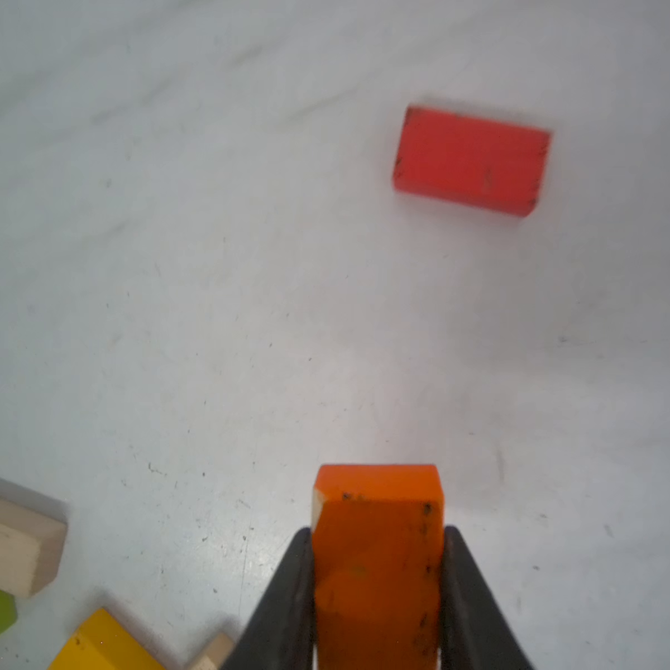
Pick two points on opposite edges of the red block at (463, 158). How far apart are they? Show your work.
Physical size ≈ 5.9 cm
Edge pixels: (398, 145), (544, 175)
Size in the image = √((544 − 398)² + (175 − 145)²) = 149 px
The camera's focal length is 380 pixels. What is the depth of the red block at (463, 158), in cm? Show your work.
Depth = focal length × physical size / size in the image = 380 × 5.9 / 149 = 15.0 cm
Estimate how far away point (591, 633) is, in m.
0.16
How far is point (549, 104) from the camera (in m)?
0.16
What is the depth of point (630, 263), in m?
0.16
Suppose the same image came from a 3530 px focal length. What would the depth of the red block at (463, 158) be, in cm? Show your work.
Depth = focal length × physical size / size in the image = 3530 × 5.9 / 149 = 139.8 cm
